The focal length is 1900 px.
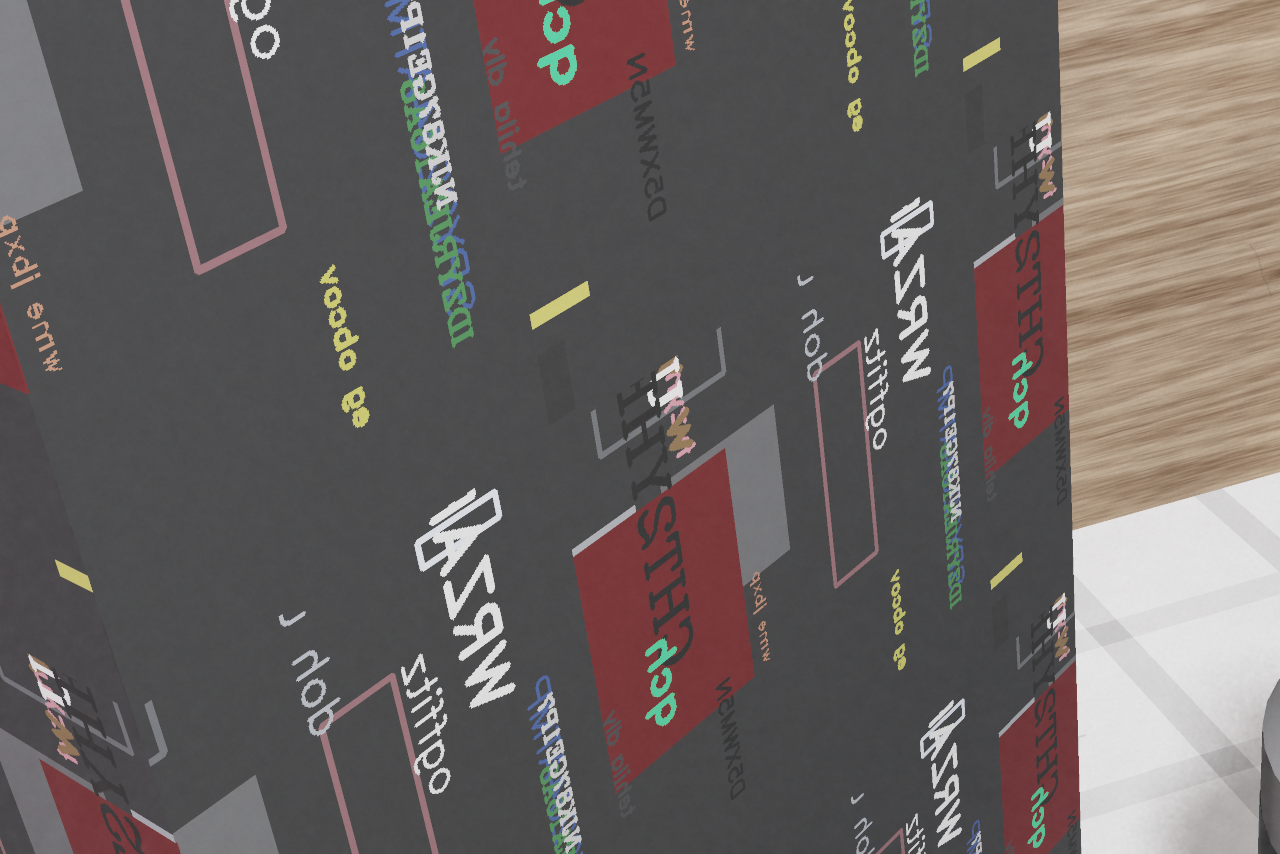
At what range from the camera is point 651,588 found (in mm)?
263

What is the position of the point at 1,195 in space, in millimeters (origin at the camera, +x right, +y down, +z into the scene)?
(-59, -21, 175)

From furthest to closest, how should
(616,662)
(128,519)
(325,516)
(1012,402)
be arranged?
1. (1012,402)
2. (616,662)
3. (325,516)
4. (128,519)

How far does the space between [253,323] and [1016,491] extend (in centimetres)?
17.6

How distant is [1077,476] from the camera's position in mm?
693

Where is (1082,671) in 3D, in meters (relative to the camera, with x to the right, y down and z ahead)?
(0.107, 0.059, 0.459)

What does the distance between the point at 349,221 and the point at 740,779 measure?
123 mm

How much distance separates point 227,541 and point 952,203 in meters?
0.141

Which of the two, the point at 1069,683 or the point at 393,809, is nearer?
the point at 393,809

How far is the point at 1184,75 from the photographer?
0.632 m

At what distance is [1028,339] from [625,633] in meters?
0.105

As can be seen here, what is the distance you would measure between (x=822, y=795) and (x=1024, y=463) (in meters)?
0.071

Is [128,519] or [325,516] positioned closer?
[128,519]

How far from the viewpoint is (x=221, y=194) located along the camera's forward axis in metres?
0.193

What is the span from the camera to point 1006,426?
12.95 inches

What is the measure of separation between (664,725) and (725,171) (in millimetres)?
80

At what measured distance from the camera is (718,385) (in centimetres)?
26.4

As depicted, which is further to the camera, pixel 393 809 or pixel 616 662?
pixel 616 662

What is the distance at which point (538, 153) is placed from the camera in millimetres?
227

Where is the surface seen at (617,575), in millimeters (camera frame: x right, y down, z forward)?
(-3, 20, 257)

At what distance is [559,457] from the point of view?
0.242 metres

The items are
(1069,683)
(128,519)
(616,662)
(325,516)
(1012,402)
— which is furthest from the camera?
(1069,683)

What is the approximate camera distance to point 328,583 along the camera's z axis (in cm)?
21.7
